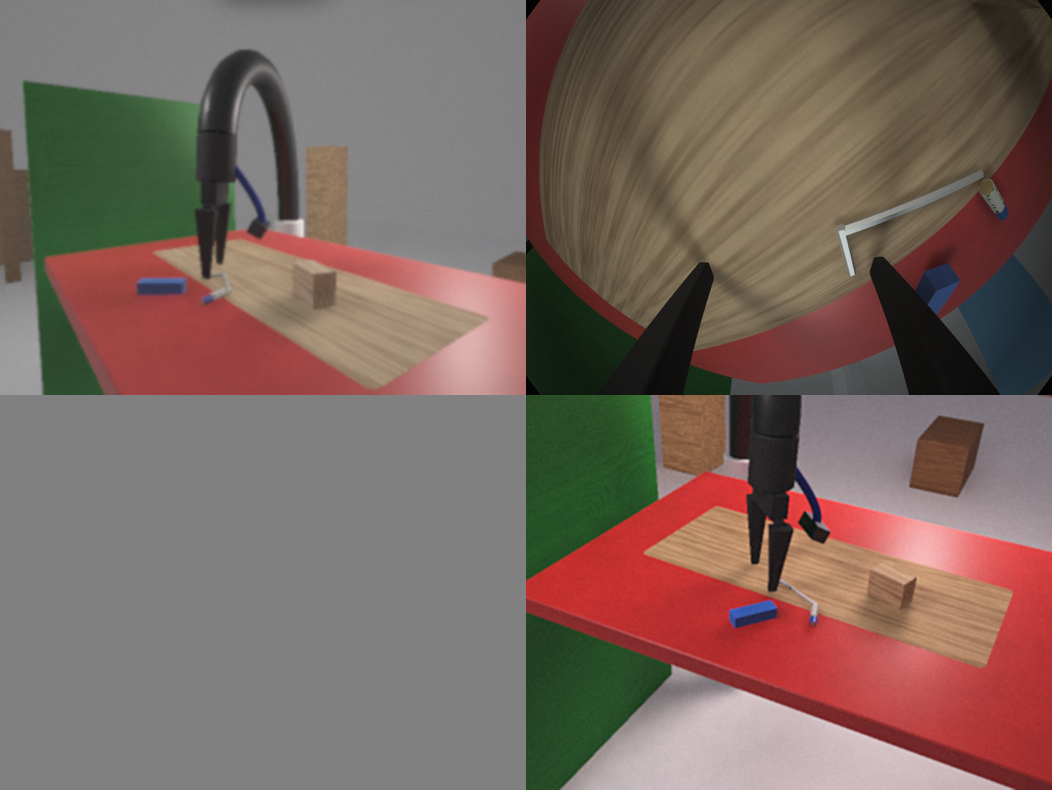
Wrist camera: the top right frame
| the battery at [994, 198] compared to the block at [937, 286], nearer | the battery |
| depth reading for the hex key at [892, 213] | 7 centimetres |
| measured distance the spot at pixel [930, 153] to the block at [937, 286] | 8 centimetres |
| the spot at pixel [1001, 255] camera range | 11 centimetres |
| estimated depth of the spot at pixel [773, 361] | 17 centimetres |
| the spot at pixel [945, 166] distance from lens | 7 centimetres |
